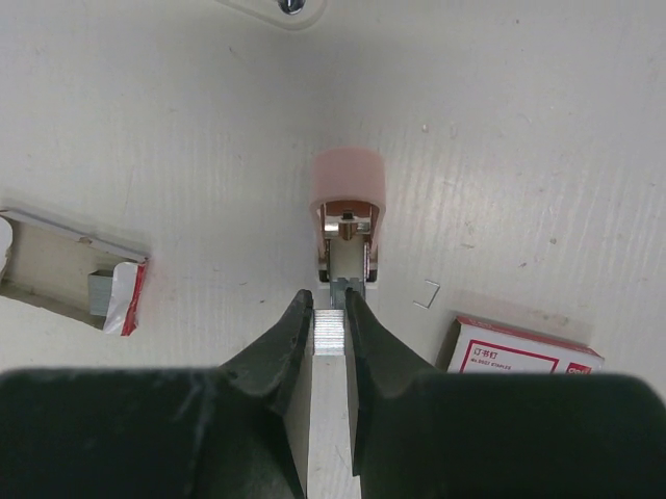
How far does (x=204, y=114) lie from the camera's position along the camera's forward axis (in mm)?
172

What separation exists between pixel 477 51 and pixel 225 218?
127 millimetres

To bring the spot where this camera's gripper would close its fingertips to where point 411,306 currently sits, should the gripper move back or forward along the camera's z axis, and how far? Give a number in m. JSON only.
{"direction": "forward", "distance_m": 0.039}

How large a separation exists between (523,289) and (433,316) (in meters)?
0.043

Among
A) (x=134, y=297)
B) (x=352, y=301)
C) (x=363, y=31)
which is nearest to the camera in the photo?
(x=352, y=301)

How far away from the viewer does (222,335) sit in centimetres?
19.5

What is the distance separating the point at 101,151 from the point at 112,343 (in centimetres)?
9.2

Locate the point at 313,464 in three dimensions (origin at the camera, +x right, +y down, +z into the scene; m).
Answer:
(-0.011, 0.111, 0.210)

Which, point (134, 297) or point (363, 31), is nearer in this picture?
point (363, 31)

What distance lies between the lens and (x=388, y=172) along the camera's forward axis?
0.574 ft

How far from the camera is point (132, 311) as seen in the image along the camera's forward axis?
188 millimetres

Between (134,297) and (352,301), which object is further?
(134,297)

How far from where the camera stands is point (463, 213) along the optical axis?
0.178 meters

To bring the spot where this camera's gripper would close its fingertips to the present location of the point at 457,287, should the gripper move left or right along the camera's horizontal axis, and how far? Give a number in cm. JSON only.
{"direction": "right", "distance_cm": 5.8}

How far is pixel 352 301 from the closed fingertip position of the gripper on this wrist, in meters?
0.021

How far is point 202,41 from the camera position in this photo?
165 millimetres

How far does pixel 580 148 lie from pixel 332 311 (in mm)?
125

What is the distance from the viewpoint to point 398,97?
168 millimetres

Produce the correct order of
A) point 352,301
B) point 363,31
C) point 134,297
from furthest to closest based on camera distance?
point 134,297 → point 363,31 → point 352,301

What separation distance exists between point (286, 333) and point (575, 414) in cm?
7.7

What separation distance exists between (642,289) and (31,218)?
28.1 cm

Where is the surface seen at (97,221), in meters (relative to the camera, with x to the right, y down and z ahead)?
(-0.109, -0.014, 0.185)

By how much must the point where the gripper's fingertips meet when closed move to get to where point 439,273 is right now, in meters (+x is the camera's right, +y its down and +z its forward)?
(0.049, -0.008, 0.035)

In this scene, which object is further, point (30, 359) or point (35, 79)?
point (30, 359)

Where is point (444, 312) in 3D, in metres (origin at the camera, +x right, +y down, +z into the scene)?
(0.051, 0.028, 0.189)

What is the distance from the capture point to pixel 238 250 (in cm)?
18.5

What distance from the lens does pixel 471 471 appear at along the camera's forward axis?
0.097ft
